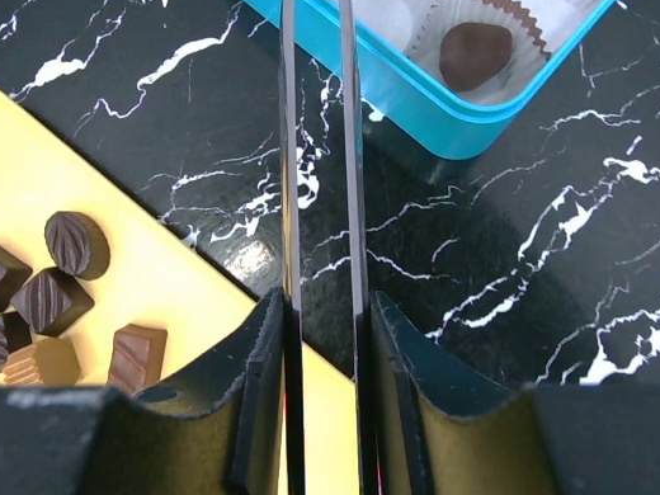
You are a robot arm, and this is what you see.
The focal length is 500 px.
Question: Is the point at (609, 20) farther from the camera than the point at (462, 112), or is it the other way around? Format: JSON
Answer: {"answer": "point at (609, 20)"}

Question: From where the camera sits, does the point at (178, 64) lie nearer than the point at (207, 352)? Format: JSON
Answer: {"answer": false}

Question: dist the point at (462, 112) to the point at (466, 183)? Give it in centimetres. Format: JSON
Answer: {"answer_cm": 5.7}

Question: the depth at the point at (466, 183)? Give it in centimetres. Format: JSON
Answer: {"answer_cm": 24.1}

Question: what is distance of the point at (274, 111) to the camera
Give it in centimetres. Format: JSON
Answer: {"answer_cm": 25.1}

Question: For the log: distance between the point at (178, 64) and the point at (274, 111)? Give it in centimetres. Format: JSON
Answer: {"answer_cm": 5.8}

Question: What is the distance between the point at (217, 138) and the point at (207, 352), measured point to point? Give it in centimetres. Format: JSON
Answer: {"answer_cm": 17.5}

